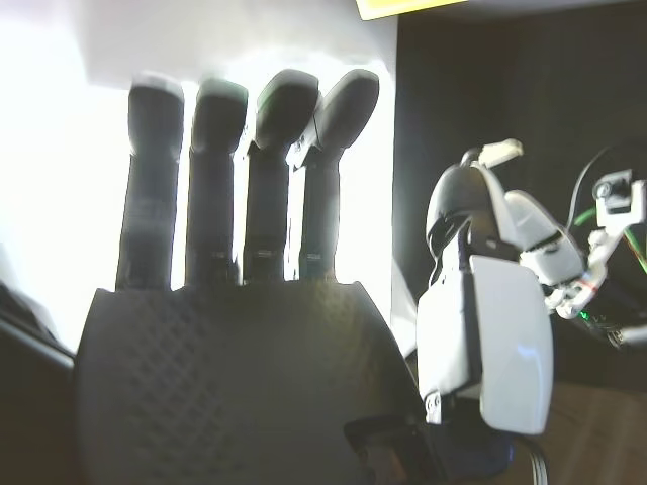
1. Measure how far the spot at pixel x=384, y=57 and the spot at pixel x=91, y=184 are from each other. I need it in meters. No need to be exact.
0.44 m
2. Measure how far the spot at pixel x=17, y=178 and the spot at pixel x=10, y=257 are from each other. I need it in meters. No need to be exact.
0.08 m
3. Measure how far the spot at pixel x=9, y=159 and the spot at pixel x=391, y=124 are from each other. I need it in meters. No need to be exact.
0.49 m
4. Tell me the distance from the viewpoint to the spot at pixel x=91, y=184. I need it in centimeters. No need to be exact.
33 cm
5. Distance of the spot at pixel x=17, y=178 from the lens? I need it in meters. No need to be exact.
0.29 m
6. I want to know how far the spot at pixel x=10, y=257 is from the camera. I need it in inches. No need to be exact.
12 in
